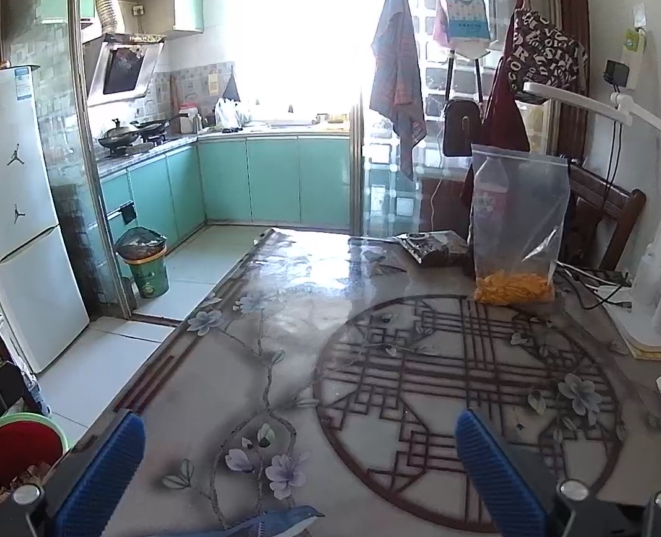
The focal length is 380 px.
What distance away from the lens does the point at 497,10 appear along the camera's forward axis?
0.945m

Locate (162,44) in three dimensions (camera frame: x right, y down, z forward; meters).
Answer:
(-1.286, -1.839, 2.458)

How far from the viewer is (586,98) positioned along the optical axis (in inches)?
14.57

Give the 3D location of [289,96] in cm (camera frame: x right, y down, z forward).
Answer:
(-31.7, -144.5, 295.0)

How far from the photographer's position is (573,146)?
100.3cm

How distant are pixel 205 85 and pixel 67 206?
1.954m

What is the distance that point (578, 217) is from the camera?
924 millimetres

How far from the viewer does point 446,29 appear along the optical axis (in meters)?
0.947

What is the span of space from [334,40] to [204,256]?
6.481ft

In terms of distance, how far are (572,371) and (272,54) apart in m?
3.180

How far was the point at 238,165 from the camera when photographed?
2.822 metres

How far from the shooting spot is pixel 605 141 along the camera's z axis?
827 millimetres

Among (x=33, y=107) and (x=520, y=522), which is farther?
(x=33, y=107)

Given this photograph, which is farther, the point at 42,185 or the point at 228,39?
the point at 228,39

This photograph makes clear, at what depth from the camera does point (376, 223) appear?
1.393 metres

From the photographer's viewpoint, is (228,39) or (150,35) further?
(228,39)

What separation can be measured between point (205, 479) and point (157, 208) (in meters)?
2.420

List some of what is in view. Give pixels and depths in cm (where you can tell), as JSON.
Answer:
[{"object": "white fridge", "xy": [6, 212], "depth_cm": 119.7}, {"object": "lined green bin", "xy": [145, 261], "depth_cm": 194.3}, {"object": "dark flat packet", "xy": [434, 246], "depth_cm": 75.1}, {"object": "table", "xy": [365, 349], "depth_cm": 51.7}, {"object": "clear plastic bag", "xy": [518, 224]}]
